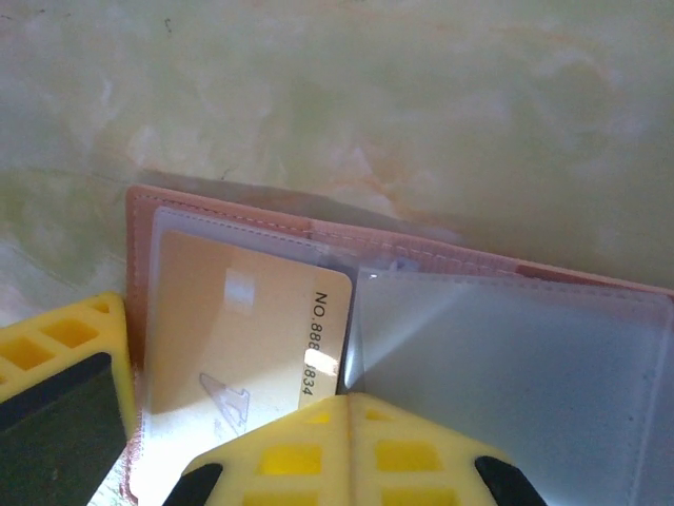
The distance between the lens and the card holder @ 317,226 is 9.8 cm.
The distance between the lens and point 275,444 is 7.1 cm.
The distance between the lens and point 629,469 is 7.6 cm.
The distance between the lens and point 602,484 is 7.8 cm.
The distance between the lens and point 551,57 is 7.6 cm.
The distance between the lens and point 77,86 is 12.3 cm.
